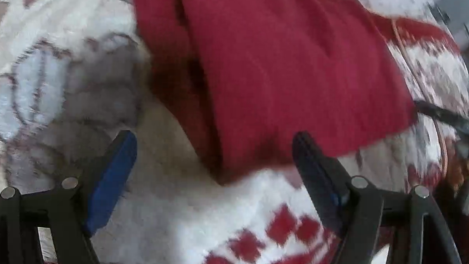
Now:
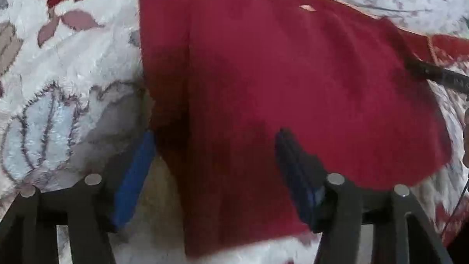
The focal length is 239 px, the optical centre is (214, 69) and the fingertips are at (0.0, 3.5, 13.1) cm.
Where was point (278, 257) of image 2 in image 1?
[273, 199]
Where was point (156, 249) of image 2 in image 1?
[158, 198]
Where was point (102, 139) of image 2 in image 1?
[100, 86]
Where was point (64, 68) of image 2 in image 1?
[54, 26]
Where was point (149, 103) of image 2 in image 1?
[144, 54]
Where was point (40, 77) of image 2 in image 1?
[29, 35]
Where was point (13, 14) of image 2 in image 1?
out of view
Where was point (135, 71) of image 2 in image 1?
[126, 25]
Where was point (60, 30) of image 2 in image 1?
out of view
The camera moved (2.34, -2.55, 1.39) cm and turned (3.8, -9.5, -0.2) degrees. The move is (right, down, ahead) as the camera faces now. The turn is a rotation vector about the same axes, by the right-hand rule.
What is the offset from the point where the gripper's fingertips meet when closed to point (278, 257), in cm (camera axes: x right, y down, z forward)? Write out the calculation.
In image 1: (273, 199)
Lens distortion: too large to triangulate
Depth by eye ≈ 12.9 cm
Right of the camera ≈ 4.7 cm
Down from the camera ≈ 13.6 cm
From the fingertips = (right, down, depth) - fingertips = (4.7, 13.6, 12.9) - (0.0, 3.5, 13.1) = (4.7, 10.1, -0.2) cm
Is that point where the fingertips would close? no
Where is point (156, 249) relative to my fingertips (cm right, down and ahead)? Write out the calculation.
In image 1: (158, 198)
Lens distortion: too large to triangulate
Depth by eye ≈ 11.8 cm
Right of the camera ≈ -3.7 cm
Down from the camera ≈ 11.5 cm
From the fingertips = (right, down, depth) - fingertips = (-3.7, 11.5, 11.8) - (0.0, 3.5, 13.1) = (-3.7, 8.0, -1.3) cm
Is that point where the fingertips would close? no
